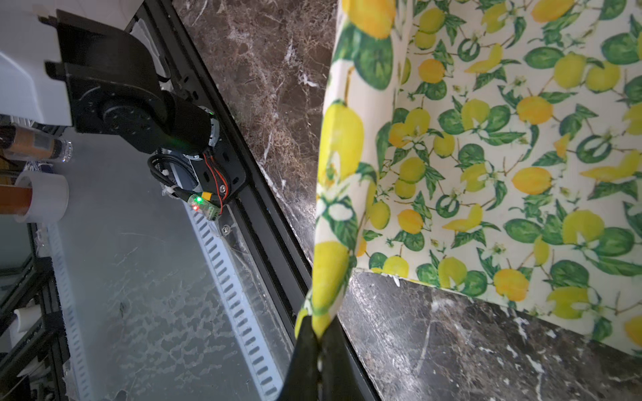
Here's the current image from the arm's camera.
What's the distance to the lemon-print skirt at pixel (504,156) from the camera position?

Approx. 186mm.

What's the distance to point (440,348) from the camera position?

Approx. 199mm.

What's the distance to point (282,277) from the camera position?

Approx. 261mm.

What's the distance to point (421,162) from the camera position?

Approx. 209mm.

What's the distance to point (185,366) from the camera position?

Approx. 304mm.

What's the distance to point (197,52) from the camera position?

Approx. 353mm.

